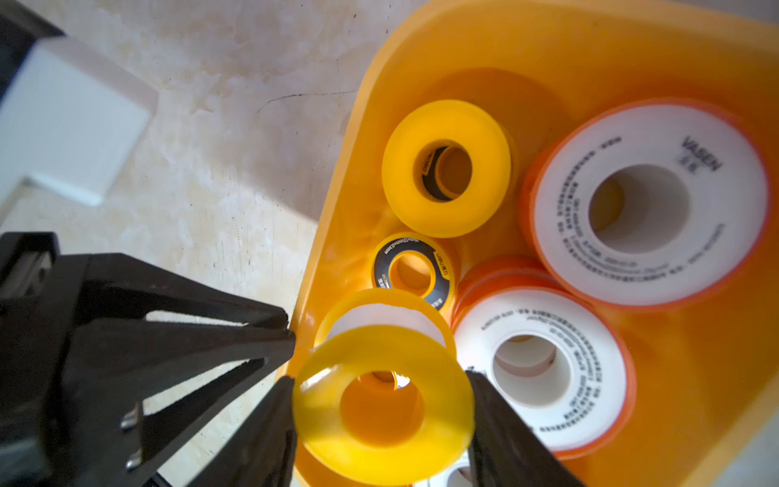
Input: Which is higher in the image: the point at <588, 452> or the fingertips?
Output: In the image, the fingertips appear higher than the point at <588, 452>.
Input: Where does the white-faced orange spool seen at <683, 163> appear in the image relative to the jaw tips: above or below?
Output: In the image, the white-faced orange spool seen at <683, 163> is above the jaw tips.
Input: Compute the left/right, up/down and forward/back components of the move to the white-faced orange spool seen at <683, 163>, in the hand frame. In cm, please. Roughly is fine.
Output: 11 cm right, 7 cm up and 4 cm forward from the fingertips.
